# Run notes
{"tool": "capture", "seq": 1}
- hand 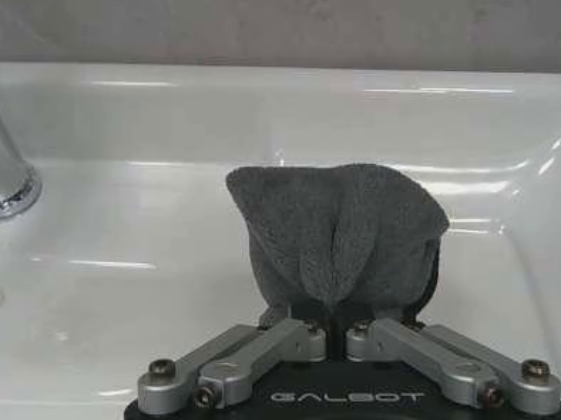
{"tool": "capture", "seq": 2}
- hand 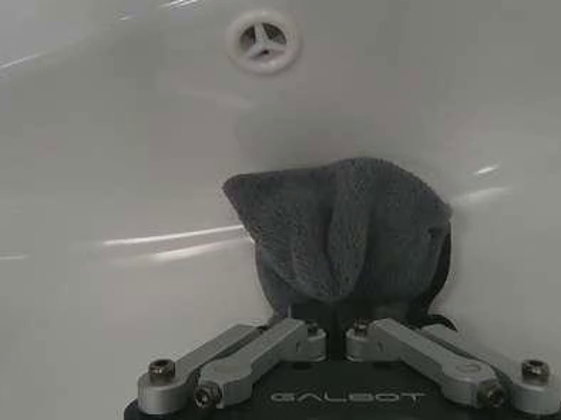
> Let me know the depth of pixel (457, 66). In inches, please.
about 8 inches
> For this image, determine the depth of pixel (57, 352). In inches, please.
about 11 inches
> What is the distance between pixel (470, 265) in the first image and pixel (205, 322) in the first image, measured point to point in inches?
about 7 inches
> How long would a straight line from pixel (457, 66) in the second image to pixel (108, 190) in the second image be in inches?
about 6 inches
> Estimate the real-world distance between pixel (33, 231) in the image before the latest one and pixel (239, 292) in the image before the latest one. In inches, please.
about 6 inches
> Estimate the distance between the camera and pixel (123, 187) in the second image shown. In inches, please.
about 10 inches
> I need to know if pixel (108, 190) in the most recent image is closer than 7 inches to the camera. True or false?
false
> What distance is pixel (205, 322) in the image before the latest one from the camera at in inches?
about 14 inches
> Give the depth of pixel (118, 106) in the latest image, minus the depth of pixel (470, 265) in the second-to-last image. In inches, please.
-4 inches
